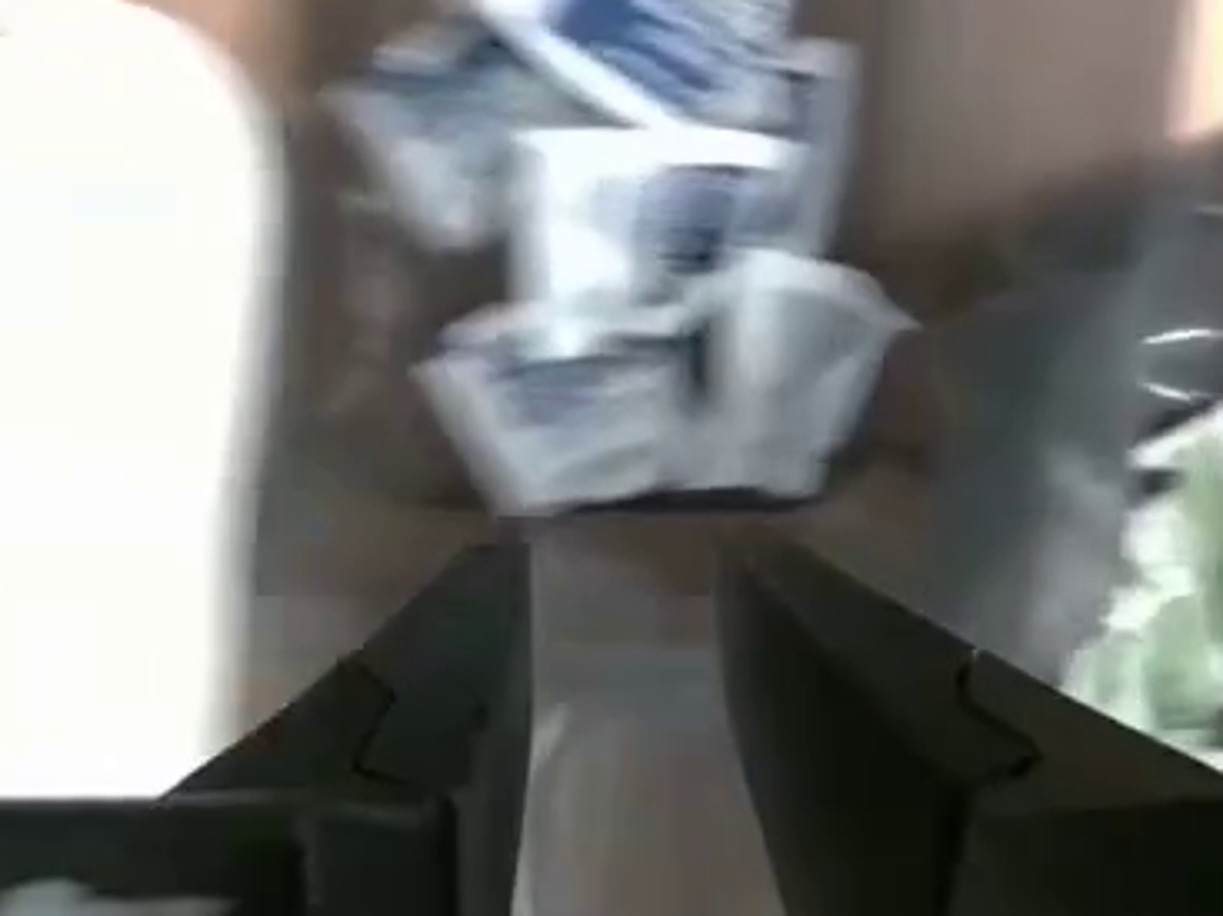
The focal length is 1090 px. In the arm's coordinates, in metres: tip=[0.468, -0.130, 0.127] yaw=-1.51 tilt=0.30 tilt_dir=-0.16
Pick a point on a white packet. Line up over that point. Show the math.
White packet: at (561, 424)
Going straight down, the gripper lands at: (559, 446)
Offset right in the image ≈ 0.000 m
Offset up in the image ≈ 0.005 m
Image right, in the arm's axes = (cos(yaw), sin(yaw)) = (cos(-1.51), sin(-1.51)) = (0.061, -0.998)
Image up, in the arm's axes = (-sin(yaw), cos(yaw)) = (0.998, 0.061)
Move = offset right × image right + offset up × image up = 0.000 × (0.061, -0.998) + 0.005 × (0.998, 0.061) = (0.005, 0.000) m
Goal = tip + move = (0.468, -0.130) + (0.005, 0.000) = (0.473, -0.130) m
Distance to move = √(0.005² + 0.000²) = 0.005 m
Lined up already (within 0.02 m)? 0.005 < 0.02, so yes
